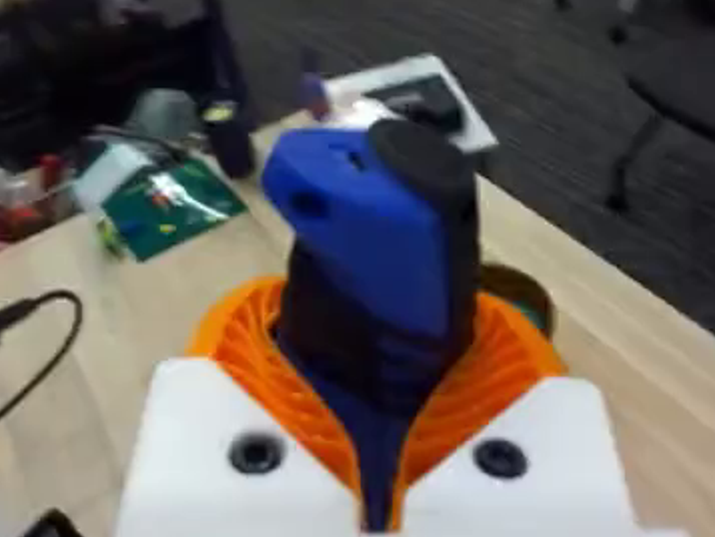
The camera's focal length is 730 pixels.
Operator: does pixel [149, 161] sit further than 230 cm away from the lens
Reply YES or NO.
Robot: NO
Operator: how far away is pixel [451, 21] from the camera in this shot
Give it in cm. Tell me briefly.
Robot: Roughly 332 cm.
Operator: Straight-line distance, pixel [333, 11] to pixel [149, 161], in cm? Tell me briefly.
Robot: Looks like 271 cm.
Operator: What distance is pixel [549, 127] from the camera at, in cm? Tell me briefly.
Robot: About 260 cm.
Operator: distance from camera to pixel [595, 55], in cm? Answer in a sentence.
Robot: The camera is 291 cm from pixel [595, 55].
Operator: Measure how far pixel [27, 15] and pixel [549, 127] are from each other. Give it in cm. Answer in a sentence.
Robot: My estimate is 174 cm.
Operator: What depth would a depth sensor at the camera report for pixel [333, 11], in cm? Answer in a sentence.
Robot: I'd estimate 363 cm.
